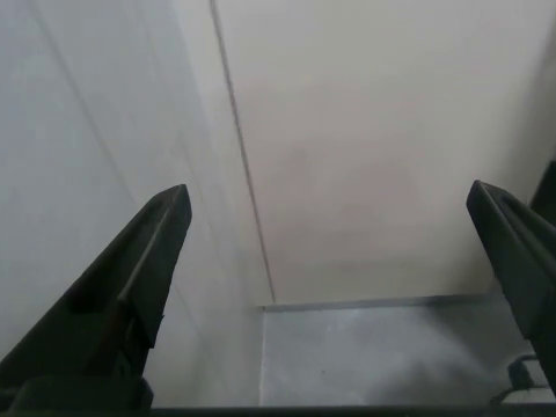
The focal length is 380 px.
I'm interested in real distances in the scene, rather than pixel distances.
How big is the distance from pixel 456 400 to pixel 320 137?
0.584 meters

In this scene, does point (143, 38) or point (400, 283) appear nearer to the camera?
point (143, 38)

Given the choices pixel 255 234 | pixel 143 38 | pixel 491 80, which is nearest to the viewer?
pixel 143 38

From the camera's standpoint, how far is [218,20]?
38.1cm

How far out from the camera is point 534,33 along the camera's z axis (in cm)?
36.9

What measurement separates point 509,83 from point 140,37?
38.0 centimetres

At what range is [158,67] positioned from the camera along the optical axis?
0.317 meters

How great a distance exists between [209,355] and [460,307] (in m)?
0.601

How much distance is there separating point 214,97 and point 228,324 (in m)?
0.292

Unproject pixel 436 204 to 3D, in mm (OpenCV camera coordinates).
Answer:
(230, -6, 534)

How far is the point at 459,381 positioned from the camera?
0.694 metres

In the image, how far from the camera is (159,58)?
322 mm

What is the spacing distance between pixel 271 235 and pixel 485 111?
0.343m

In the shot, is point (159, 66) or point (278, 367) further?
point (278, 367)

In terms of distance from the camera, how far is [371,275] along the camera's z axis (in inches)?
26.03

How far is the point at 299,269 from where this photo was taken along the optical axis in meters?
0.654

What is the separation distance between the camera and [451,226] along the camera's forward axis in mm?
560

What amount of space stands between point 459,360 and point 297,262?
0.400 metres

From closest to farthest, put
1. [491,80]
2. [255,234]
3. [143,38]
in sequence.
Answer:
1. [143,38]
2. [491,80]
3. [255,234]

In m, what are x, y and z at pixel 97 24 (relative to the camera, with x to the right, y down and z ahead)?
(-0.105, -0.108, 0.228)

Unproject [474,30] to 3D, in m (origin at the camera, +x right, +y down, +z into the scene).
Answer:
(0.200, -0.182, 0.371)

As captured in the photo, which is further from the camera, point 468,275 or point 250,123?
point 468,275

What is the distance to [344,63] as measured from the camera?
400 mm
